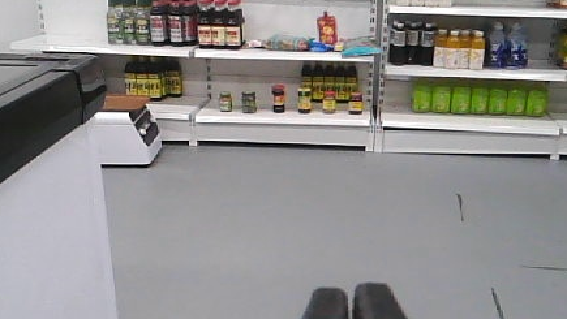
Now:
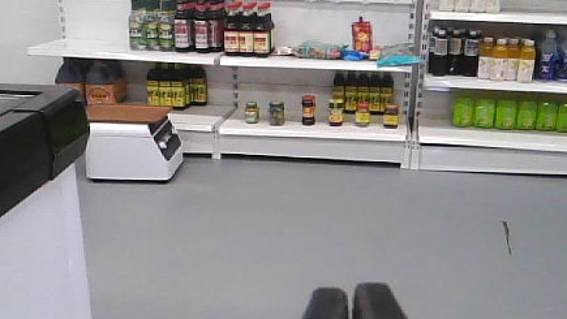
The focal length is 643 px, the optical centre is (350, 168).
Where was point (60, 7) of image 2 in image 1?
[39, 4]
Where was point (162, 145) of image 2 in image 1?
[142, 131]
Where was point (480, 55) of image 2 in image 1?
[435, 45]
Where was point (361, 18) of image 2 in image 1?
[326, 13]
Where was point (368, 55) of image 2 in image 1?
[333, 47]
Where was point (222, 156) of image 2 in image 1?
[198, 143]
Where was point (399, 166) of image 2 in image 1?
[364, 149]
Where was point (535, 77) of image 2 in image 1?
[485, 65]
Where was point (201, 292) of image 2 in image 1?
[185, 257]
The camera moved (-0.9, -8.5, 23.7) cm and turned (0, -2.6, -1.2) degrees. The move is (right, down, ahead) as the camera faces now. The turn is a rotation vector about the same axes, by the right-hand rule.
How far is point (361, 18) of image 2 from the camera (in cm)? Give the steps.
Match in image 1: (326, 13)
Lens distortion: small
With the camera's turn undone = (326, 13) rotated by (0, 2.6, 1.2) degrees = (358, 13)
Shift in y = 13 - 18 = -5 px, too small to triangulate
Depth ≈ 318.8 cm
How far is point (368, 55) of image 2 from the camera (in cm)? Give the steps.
Match in image 1: (333, 47)
Lens distortion: small
With the camera's turn undone = (333, 47) rotated by (0, 2.6, 1.2) degrees = (365, 47)
Shift in y = 47 - 55 = -8 px, too small to triangulate
Depth ≈ 300.9 cm
